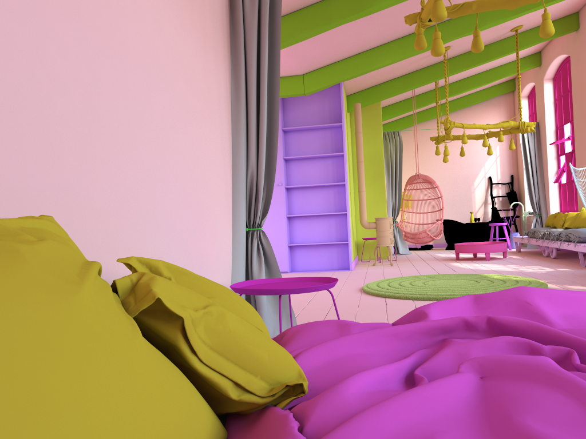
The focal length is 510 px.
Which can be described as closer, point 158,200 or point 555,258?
point 158,200

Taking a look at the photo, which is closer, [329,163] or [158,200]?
[158,200]

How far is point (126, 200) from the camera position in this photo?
201 cm

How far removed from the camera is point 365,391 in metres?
1.10

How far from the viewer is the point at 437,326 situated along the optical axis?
59.3 inches

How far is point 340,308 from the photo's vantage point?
179 inches

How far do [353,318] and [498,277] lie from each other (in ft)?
8.31

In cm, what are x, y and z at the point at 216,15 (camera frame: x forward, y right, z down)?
(333, -51, -138)

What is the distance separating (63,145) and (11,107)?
0.79 feet

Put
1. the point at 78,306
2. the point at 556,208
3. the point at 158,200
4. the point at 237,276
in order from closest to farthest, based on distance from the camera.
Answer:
the point at 78,306 → the point at 158,200 → the point at 237,276 → the point at 556,208

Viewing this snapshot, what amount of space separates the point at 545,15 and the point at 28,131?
3.58 m

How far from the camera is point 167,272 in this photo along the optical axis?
1.61 metres

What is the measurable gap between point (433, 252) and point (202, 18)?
9.32 metres

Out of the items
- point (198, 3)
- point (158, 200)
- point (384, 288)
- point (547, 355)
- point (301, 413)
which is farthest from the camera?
point (384, 288)

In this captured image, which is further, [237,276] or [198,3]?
[237,276]

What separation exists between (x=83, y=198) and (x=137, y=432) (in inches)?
45.9

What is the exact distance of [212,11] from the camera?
3.26 metres

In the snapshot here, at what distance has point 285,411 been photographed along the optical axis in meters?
1.07

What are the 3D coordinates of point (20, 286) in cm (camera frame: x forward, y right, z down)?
(76, -41, 9)

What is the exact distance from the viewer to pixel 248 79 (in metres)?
3.57

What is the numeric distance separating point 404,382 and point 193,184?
70.9 inches

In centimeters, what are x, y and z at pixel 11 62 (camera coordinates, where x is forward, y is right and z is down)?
(141, -78, -45)

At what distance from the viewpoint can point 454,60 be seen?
8.90m
